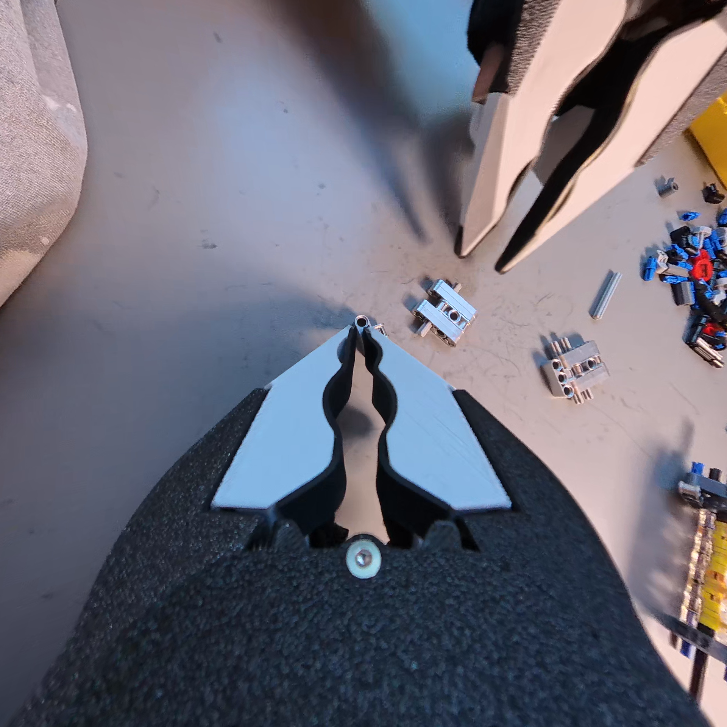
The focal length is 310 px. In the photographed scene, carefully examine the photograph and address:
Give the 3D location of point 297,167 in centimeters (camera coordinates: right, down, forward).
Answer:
(-3.6, -10.7, 16.7)

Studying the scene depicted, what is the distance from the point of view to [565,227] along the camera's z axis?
20.4cm

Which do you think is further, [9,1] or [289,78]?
[289,78]

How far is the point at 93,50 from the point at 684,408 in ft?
1.301

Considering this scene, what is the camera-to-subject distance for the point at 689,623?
0.172 m

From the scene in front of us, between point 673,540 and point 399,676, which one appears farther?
point 673,540

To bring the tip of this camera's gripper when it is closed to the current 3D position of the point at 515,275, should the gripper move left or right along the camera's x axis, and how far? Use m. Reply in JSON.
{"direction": "right", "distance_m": 0.094}

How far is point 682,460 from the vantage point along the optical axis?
0.197 meters

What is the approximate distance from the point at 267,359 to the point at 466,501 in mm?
112

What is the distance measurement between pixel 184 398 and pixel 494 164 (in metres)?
0.168

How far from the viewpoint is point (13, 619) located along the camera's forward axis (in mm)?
112

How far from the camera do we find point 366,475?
0.151 metres

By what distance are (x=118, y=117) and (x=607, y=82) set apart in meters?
0.220

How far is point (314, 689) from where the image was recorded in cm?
3.9

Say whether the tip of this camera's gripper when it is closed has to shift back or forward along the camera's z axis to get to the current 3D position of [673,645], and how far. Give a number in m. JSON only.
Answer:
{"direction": "forward", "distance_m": 0.022}

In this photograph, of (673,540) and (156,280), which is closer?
(156,280)

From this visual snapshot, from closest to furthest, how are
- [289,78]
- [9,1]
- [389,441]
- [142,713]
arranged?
[142,713] < [389,441] < [9,1] < [289,78]

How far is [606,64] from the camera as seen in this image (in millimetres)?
125

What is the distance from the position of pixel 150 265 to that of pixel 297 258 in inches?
2.67

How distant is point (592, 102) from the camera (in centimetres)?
13.3

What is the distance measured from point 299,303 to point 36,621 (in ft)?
0.529

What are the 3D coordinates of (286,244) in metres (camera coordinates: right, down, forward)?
(-0.040, -0.062, 0.159)

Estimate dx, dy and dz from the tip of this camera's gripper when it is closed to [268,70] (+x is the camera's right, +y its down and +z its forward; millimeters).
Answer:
(-53, -150, 18)

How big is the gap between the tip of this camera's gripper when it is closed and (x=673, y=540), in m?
0.228

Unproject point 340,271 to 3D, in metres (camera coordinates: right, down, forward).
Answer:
(-0.012, -0.049, 0.164)

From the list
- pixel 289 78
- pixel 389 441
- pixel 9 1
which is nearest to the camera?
pixel 389 441

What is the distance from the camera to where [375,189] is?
17.6 centimetres
